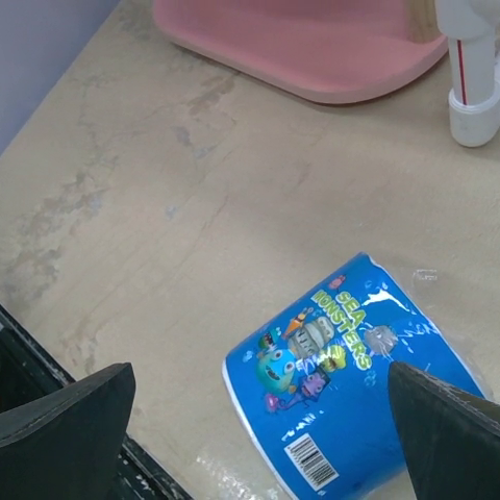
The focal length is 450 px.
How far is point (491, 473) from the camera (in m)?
0.08
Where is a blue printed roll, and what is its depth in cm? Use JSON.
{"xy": [306, 370], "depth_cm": 21.6}
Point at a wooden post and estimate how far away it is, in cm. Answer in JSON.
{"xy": [420, 21], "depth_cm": 35.7}
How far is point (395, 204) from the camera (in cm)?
35.4
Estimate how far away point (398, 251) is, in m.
0.34
